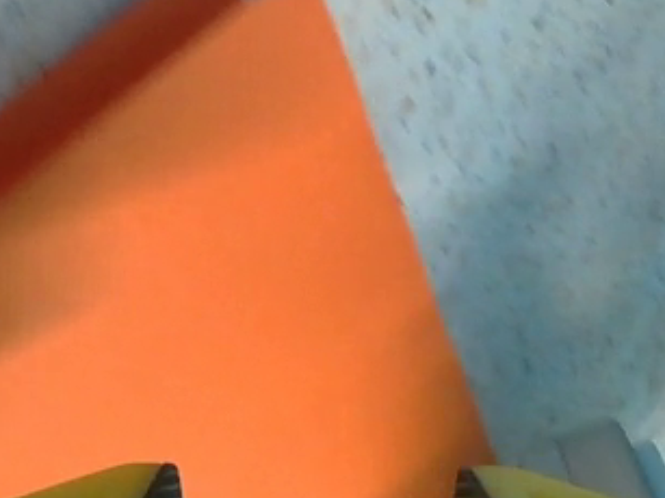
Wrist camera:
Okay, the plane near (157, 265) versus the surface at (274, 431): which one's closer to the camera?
the plane near (157, 265)
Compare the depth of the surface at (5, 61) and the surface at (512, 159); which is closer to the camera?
the surface at (5, 61)
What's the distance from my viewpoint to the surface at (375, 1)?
0.148 m
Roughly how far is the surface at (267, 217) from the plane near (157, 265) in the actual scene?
0.022 m
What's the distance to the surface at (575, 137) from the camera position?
0.208 m
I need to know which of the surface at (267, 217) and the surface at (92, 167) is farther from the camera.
the surface at (267, 217)
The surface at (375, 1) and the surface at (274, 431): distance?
0.084 m
